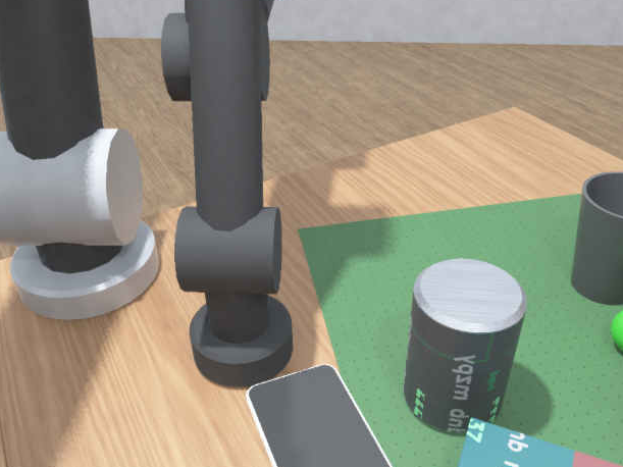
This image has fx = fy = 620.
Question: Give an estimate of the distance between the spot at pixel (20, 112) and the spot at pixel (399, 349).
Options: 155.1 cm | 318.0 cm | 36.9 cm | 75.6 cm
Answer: 36.9 cm

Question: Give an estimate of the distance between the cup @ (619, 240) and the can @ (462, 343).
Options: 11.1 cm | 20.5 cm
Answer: 20.5 cm

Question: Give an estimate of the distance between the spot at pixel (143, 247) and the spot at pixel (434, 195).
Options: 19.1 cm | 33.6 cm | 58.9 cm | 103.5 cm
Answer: 33.6 cm

